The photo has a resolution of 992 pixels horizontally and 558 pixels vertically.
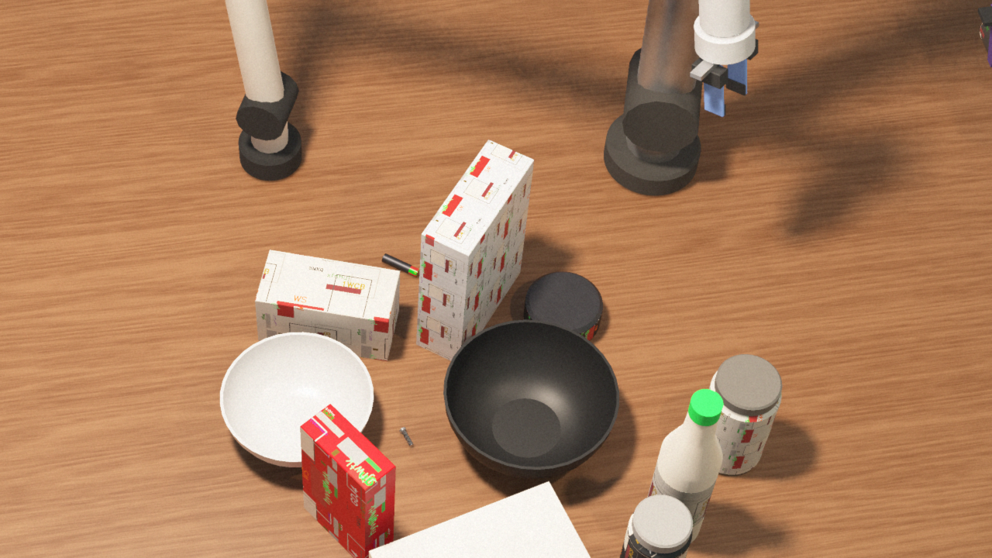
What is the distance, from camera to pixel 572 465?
1771 millimetres

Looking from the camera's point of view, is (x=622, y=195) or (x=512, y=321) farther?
(x=622, y=195)

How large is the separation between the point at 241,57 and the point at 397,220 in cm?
26.3

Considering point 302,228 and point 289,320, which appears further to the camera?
point 302,228

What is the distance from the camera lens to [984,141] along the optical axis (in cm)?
214.8

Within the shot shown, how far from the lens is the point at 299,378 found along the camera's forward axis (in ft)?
6.152

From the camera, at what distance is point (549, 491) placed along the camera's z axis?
1747mm

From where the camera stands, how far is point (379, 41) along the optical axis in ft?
7.159

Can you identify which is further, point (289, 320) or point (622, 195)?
point (622, 195)

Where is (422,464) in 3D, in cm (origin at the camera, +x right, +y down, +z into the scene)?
(-7.6, 19.2, 183.6)

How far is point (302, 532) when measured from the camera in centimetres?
178.1

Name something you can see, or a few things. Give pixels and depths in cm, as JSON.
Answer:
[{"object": "box", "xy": [329, 301], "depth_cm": 185.7}, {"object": "jar", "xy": [659, 529], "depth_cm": 165.8}]

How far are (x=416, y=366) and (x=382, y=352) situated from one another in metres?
0.041

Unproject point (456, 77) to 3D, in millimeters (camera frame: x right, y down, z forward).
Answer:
(-48, -245, 2155)

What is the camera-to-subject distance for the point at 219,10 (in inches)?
86.45

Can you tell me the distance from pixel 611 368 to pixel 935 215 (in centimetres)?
49.3

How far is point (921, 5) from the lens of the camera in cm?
227.8

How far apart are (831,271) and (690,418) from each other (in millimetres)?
452
